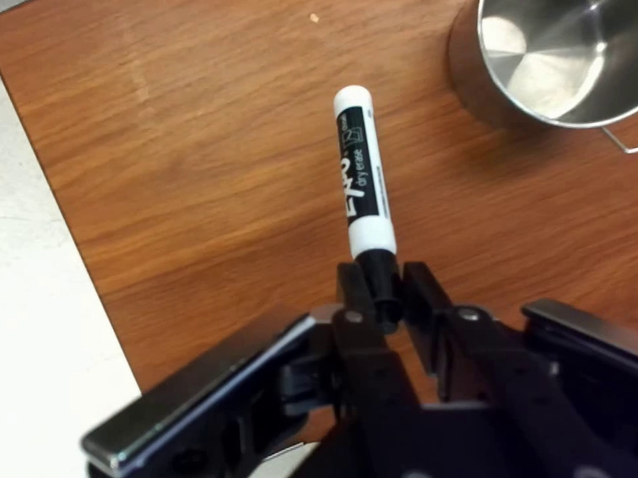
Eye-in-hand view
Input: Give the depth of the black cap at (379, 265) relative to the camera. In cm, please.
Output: Looks like 16.9 cm.
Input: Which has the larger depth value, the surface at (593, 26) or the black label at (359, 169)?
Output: The more distant is the surface at (593, 26).
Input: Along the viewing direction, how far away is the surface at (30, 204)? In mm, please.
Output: I'd estimate 1051 mm.
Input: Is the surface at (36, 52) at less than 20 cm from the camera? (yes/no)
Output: No
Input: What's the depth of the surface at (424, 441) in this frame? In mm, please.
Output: The camera is 78 mm from the surface at (424, 441).
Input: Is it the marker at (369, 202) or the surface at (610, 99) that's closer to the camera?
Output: It looks like the marker at (369, 202) is nearer.
